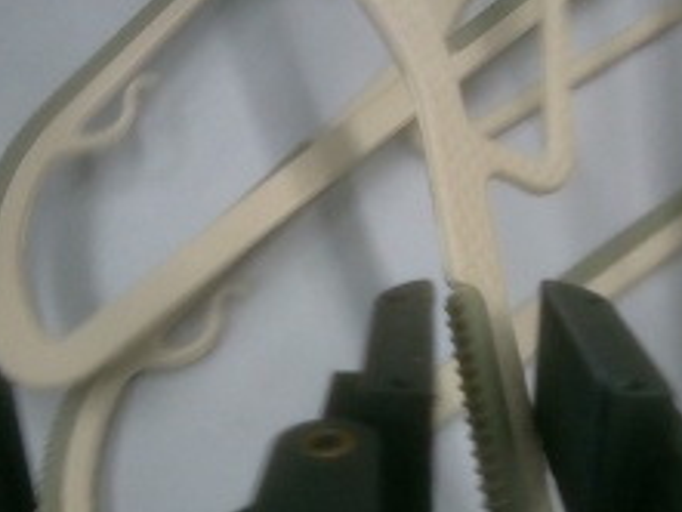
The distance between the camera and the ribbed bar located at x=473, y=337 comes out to 3.5 inches.
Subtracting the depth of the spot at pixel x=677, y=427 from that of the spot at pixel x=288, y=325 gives 4.3 inches.
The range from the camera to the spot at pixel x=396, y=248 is 7.0 inches.
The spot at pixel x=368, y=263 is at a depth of 7.0 inches.
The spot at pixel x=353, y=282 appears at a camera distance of 7.0 inches.
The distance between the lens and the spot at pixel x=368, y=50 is 8.0 inches.
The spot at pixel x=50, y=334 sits 7.3 inches from the camera.
